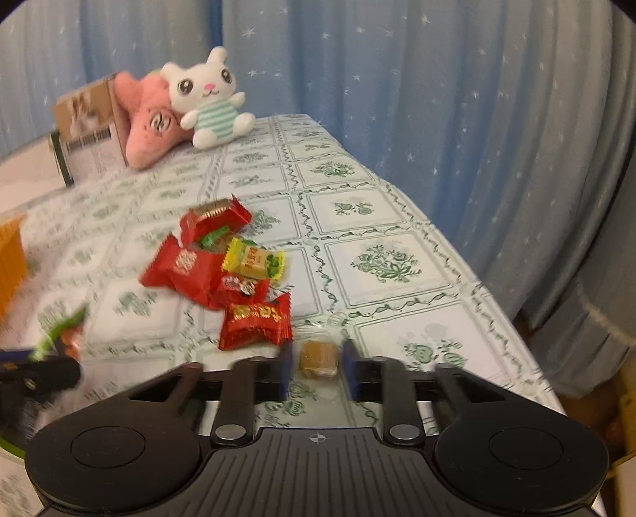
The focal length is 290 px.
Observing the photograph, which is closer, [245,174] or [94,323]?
[94,323]

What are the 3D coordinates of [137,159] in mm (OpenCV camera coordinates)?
(-296, -191, 398)

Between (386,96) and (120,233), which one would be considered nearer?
(120,233)

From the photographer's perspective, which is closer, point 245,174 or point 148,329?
point 148,329

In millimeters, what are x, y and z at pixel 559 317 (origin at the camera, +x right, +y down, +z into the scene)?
(903, 156, 832)

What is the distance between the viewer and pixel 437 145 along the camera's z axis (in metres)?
0.68

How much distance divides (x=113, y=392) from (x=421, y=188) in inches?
32.20

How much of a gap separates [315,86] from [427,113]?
0.29 metres

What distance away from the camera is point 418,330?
18.5cm

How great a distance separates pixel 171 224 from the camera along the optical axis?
28.7cm

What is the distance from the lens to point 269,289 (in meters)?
0.22

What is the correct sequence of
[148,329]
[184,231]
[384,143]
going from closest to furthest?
[148,329] < [184,231] < [384,143]

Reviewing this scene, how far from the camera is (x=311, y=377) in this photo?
0.16 meters

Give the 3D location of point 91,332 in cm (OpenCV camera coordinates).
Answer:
(-18.0, 4.6, 18.4)

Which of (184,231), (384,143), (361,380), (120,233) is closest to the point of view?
(361,380)

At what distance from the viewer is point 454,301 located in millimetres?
201

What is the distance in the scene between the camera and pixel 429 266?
0.23m

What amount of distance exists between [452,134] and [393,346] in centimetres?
72.4

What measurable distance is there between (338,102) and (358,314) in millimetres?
660

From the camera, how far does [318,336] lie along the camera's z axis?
0.19 metres

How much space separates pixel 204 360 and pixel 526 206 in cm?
99.9

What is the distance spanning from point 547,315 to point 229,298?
125.7 cm

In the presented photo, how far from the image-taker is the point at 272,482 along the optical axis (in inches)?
1.70
